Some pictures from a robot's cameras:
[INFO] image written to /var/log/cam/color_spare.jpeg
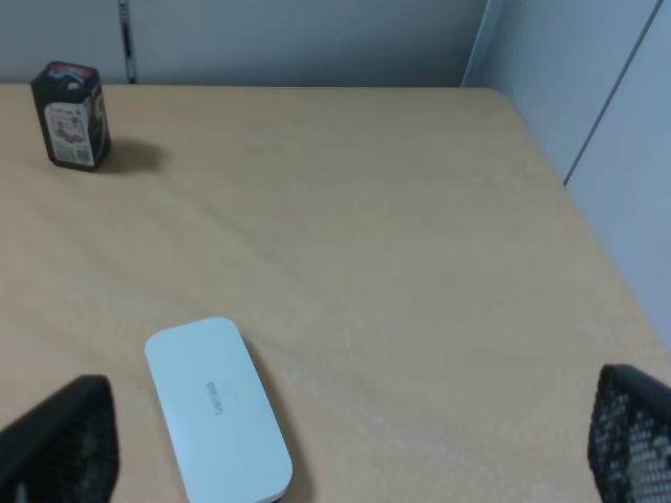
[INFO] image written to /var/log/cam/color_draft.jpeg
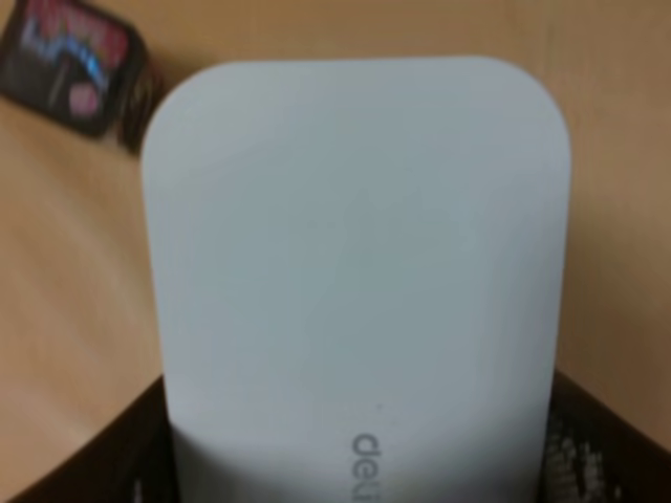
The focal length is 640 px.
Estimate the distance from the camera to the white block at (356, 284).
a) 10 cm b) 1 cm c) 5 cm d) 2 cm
a
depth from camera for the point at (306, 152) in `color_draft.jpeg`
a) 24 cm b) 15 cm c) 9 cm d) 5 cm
c
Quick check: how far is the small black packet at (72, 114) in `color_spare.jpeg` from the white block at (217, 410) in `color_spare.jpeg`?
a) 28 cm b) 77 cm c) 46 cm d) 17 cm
a
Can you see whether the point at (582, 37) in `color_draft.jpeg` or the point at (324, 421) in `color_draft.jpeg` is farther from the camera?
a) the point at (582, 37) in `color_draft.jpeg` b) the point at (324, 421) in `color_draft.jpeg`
a
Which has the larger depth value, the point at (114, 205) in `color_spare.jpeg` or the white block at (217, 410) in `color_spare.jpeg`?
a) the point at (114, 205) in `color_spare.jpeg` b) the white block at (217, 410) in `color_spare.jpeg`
a
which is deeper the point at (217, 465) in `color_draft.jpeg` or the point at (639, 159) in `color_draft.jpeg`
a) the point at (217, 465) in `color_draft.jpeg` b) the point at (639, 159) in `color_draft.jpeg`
b
